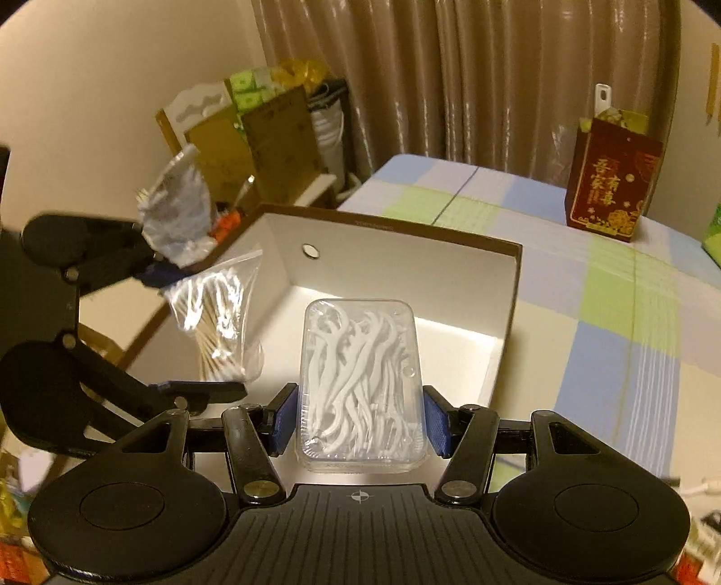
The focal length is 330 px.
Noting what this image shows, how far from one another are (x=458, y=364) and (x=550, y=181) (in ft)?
4.322

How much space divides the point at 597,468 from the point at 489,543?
0.112ft

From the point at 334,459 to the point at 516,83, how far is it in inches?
54.29

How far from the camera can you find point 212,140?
2.871 feet

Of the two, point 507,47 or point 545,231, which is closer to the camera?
point 545,231

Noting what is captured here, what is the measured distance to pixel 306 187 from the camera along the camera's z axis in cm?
122.9

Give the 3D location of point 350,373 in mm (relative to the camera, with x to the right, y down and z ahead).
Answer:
(-2, 24, 129)

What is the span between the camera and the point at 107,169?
1.023 meters

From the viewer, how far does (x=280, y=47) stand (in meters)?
1.289

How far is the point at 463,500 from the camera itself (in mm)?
55

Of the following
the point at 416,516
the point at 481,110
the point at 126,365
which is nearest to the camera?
the point at 416,516

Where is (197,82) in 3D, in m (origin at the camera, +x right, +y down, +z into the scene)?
(-0.750, -1.081, 1.179)

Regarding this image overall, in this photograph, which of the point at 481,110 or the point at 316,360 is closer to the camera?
the point at 316,360

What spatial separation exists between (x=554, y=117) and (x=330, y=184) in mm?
966

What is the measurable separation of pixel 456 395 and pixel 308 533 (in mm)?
236

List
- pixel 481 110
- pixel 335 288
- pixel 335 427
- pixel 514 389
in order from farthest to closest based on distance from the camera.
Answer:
pixel 481 110, pixel 335 288, pixel 514 389, pixel 335 427

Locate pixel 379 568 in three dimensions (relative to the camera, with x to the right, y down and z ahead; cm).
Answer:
(0.3, 3.8, 4.0)

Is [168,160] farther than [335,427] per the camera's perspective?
Yes

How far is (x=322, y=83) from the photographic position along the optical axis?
3.848 feet

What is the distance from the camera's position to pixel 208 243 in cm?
89.9

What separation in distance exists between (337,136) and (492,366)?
4.432 feet

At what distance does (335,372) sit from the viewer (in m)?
0.129

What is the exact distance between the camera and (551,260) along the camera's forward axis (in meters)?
0.355
